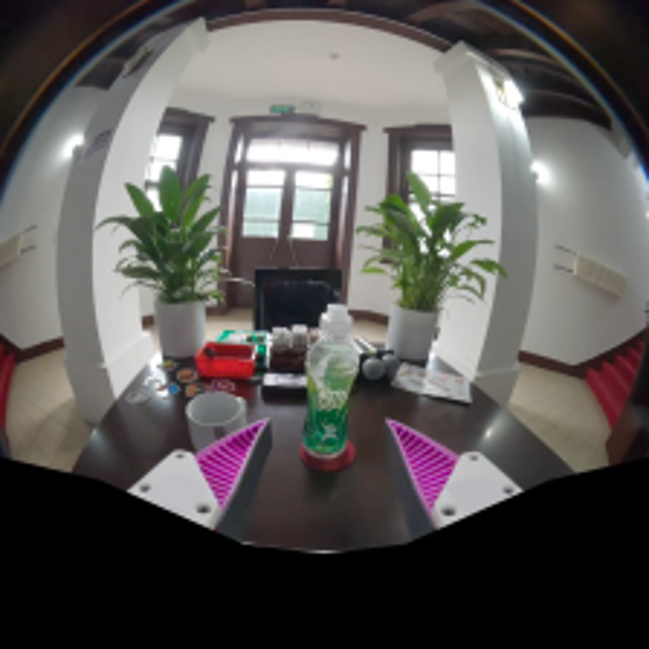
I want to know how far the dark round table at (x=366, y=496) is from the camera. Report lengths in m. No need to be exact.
0.26 m

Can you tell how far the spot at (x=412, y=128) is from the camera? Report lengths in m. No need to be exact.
2.84 m

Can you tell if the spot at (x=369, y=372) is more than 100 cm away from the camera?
nope

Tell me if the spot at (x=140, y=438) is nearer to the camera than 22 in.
yep

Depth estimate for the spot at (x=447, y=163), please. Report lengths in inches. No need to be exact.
113 in

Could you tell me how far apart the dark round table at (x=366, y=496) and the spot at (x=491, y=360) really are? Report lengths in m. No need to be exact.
1.22 m

